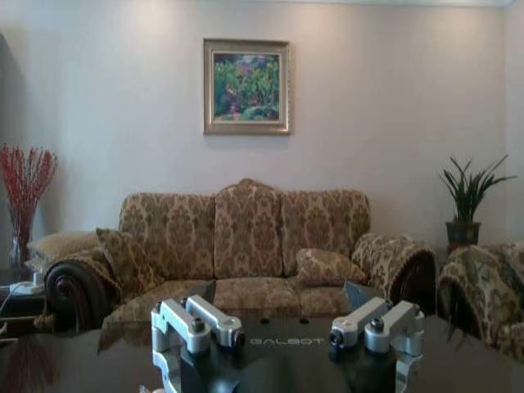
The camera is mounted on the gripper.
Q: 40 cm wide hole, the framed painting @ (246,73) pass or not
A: no
